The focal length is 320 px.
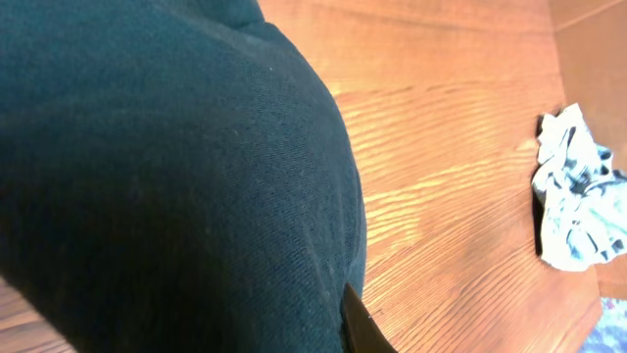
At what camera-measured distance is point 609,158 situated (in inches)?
24.84

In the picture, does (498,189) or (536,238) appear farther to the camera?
(536,238)

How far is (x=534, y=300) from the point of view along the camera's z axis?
1.804 feet

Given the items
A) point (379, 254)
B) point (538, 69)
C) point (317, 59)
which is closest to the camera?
point (317, 59)

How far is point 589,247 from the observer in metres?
0.541

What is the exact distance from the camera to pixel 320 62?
1.101 ft

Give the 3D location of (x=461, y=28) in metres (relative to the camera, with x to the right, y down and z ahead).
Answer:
(0.226, -0.228, 0.486)

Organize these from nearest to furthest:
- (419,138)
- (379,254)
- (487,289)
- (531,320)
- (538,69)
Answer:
1. (379,254)
2. (419,138)
3. (487,289)
4. (531,320)
5. (538,69)

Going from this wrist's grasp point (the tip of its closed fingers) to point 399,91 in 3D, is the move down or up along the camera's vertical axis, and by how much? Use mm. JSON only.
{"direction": "up", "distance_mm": 141}

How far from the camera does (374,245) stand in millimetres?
358

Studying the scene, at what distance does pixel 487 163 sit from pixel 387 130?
21.9 centimetres

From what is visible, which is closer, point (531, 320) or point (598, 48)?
point (531, 320)

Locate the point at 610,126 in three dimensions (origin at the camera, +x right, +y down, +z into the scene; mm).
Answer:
(593, -103, 632)

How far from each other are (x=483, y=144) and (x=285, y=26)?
357mm

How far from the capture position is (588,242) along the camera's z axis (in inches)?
21.25

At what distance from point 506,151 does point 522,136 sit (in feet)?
0.219

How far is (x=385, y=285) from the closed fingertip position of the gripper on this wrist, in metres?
0.294

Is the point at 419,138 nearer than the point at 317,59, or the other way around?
the point at 317,59

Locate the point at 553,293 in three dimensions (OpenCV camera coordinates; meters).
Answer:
(0.448, 0.219, 0.592)

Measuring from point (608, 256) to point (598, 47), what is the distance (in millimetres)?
408

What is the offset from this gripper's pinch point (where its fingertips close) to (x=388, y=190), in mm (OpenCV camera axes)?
(88, -18, 280)

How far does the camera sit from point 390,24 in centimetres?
39.8

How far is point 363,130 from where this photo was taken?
361mm

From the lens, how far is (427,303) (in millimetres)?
399

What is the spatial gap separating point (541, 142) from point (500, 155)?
15.4cm
